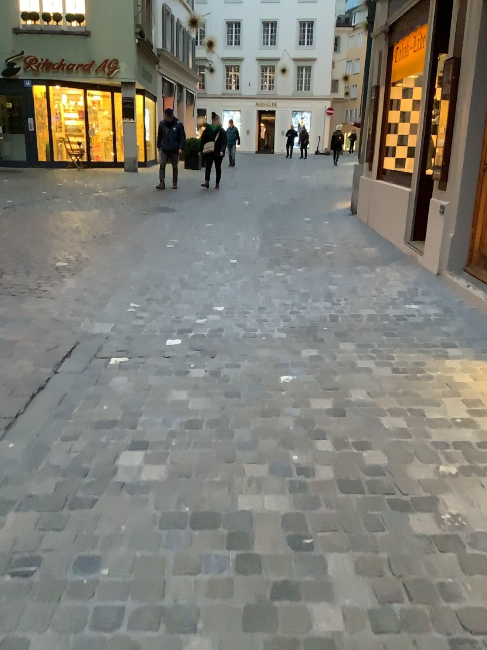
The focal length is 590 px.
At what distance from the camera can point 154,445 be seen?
2512 mm

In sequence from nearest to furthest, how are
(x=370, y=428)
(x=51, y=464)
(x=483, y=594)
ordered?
(x=483, y=594), (x=51, y=464), (x=370, y=428)

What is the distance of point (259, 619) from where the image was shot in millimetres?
1602

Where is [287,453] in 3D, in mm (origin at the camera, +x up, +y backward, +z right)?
(-530, -2433, 180)

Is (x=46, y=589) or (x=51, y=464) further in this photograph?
(x=51, y=464)

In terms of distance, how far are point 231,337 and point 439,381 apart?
4.37 feet

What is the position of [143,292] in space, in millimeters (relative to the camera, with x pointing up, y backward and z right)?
(259, -4728, -804)

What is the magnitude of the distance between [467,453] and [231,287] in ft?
9.21

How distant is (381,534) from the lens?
194 cm

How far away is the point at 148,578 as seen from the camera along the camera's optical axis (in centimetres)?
175

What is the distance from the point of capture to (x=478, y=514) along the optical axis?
6.62ft

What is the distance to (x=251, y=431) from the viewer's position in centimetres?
262

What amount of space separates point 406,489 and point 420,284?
118 inches

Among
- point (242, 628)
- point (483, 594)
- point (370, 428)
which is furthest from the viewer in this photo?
point (370, 428)

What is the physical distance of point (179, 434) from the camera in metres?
2.61

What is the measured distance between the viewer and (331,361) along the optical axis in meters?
3.37

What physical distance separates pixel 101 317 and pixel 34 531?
91.2 inches

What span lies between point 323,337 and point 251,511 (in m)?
1.86

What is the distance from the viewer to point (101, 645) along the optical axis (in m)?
1.53

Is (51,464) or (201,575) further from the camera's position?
(51,464)

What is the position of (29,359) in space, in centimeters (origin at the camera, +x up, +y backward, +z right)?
(-20, -341, -123)

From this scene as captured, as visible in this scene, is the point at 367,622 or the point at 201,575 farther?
the point at 201,575

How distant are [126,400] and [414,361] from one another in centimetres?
161
